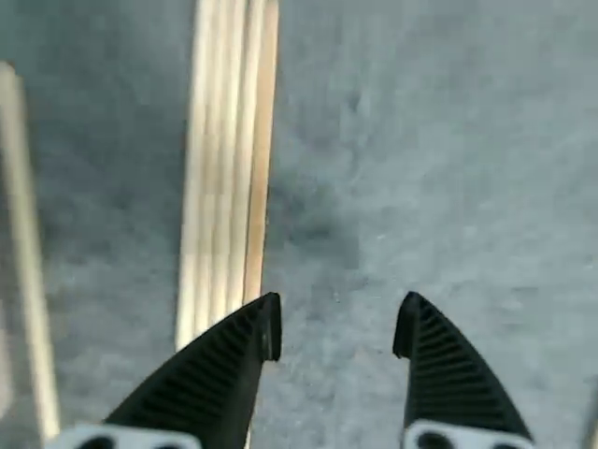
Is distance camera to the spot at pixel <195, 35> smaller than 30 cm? Yes
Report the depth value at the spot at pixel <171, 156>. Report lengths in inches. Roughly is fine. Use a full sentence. Along the camera's viewing axis, the spot at pixel <171, 156> is 6 in out.
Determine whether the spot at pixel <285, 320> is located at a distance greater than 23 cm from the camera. No
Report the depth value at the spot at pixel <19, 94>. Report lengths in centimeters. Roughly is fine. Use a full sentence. From where the picture was taken, the spot at pixel <19, 94> is about 14 cm away.
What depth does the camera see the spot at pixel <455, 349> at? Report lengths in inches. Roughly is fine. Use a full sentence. The spot at pixel <455, 349> sits 4 in from the camera.
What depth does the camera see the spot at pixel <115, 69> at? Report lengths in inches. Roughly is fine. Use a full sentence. From the lens, the spot at pixel <115, 69> is about 6 in away.
